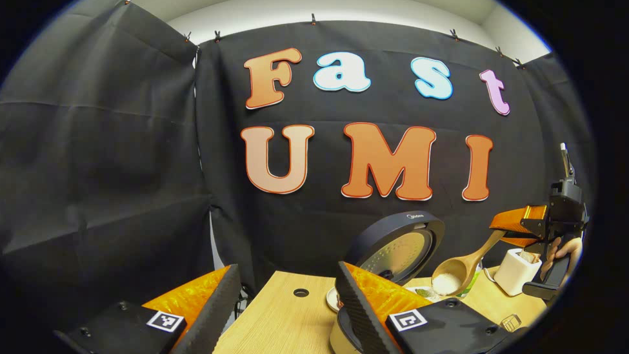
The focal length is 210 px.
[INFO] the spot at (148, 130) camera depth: 599 mm
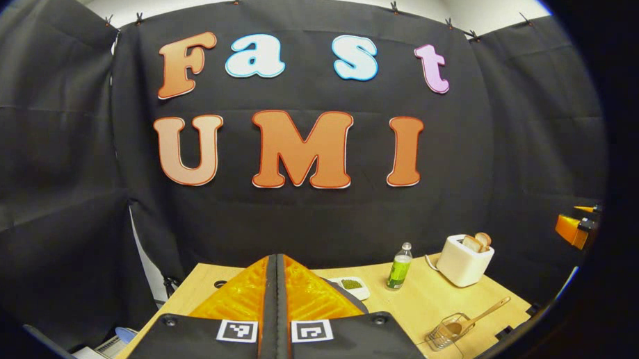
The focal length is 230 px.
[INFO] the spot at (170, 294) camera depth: 849 mm
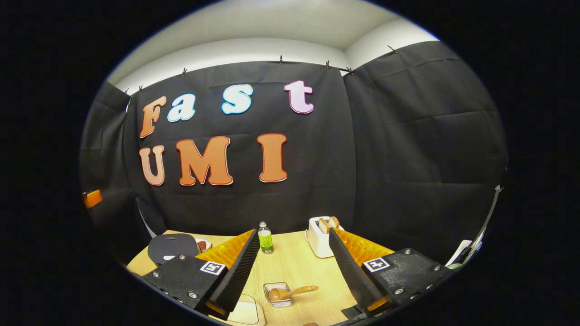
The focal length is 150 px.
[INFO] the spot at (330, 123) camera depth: 909 mm
